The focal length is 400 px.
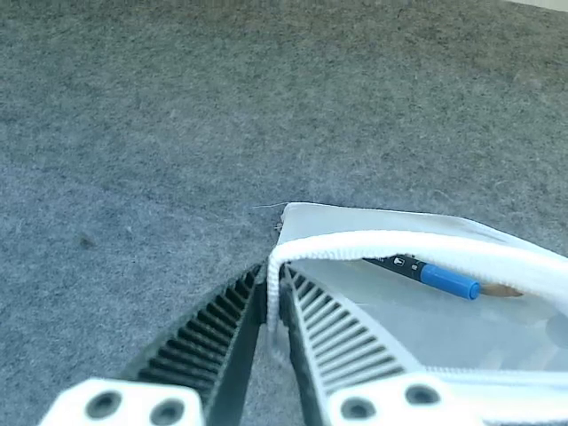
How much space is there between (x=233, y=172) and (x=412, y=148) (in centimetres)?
13.4

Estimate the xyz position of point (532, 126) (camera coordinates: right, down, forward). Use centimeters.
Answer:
(18.6, -6.1, 30.9)

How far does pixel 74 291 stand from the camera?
0.873 ft

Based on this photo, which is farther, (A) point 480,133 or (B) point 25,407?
(A) point 480,133

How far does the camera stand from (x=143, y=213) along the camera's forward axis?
282mm

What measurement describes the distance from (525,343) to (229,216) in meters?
0.207

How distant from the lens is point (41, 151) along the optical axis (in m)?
0.295

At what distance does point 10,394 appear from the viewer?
0.811 feet

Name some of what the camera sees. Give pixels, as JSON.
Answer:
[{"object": "open pouch", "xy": [381, 240]}]

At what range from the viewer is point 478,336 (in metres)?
0.250

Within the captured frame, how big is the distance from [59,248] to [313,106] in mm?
208

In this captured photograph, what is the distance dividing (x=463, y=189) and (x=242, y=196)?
0.527 feet

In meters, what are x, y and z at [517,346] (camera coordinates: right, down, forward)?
(0.140, 0.087, 0.248)

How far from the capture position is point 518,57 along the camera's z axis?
1.074ft

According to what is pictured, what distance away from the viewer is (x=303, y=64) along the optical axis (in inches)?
12.64

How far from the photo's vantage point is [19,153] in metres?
0.294
